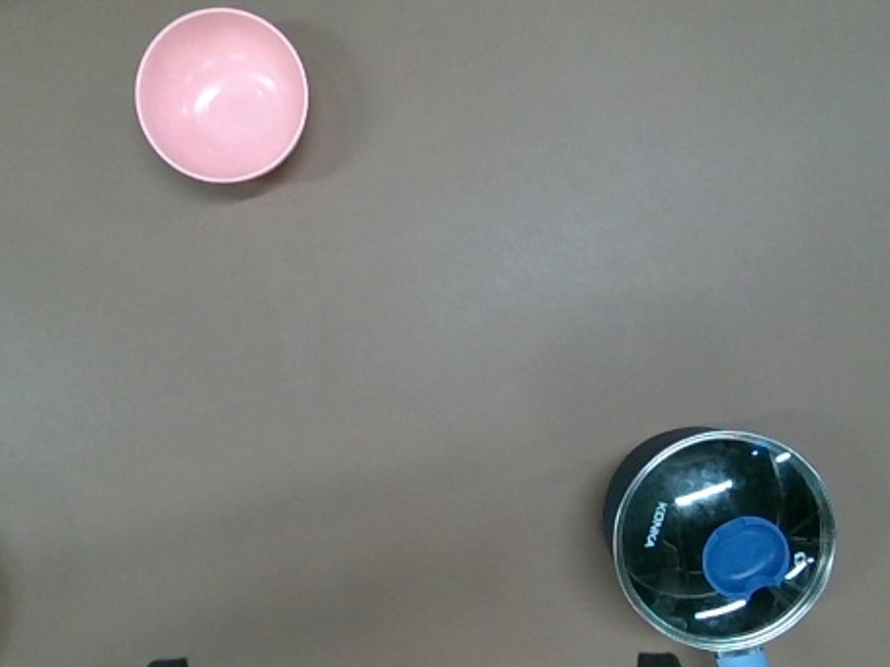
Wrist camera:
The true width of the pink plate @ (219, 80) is 13cm.
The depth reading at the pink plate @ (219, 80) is 62cm.
